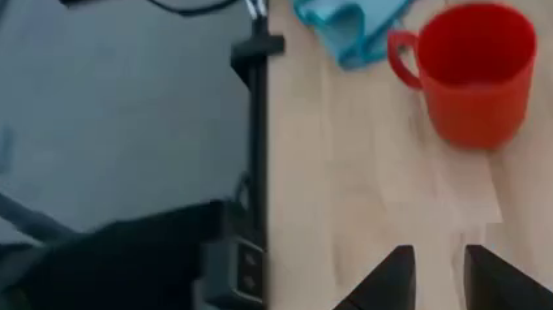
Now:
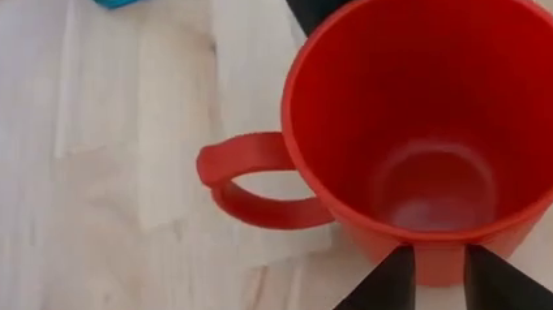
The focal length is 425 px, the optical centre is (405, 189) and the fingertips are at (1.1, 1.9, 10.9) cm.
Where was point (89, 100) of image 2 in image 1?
[344, 129]
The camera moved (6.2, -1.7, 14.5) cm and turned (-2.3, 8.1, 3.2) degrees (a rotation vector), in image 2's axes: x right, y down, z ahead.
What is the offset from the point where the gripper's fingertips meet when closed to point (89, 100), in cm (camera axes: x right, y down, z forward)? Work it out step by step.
Match in image 1: (344, 129)
Lens distortion: small
Without the rotation = (344, 129) rotated by (2.3, -8.1, -3.2) degrees = (276, 115)
Parallax in x = 276 - 89 = 187 px
Pixels from centre = 276 - 405 = -129 px
Depth = (focal length × move right - pixels from centre × move ahead) / parallax = (425 × 6.2 - (-129) × 14.5) / 187 = (2635 - (-1870.5)) / 187 = 4505.5 / 187 = 24.1 cm
Right of the camera ≈ -18.2 cm
Down from the camera ≈ -5.1 cm
From the fingertips = (right, down, depth) - fingertips = (-18.2, -5.1, 24.1) - (1.1, 1.9, 10.9) = (-19.3, -7.0, 13.2) cm
Between the fingers? no
